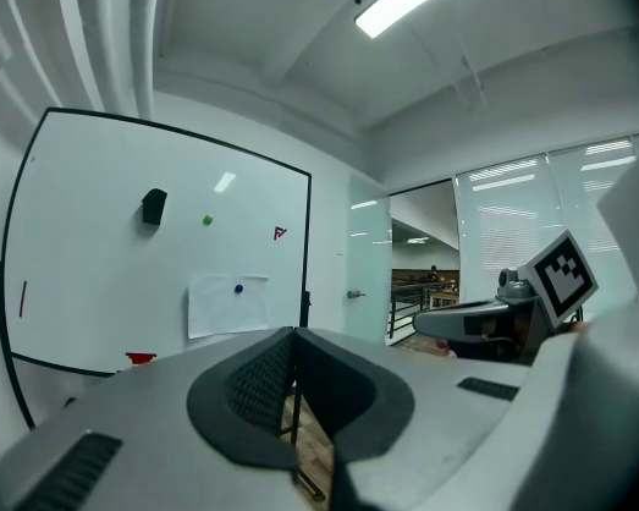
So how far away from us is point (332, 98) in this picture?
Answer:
approximately 2.09 metres
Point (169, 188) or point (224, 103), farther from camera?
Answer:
point (224, 103)
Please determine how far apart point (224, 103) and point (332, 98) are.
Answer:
approximately 1.59 metres
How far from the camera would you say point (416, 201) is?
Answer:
approximately 3.04 metres
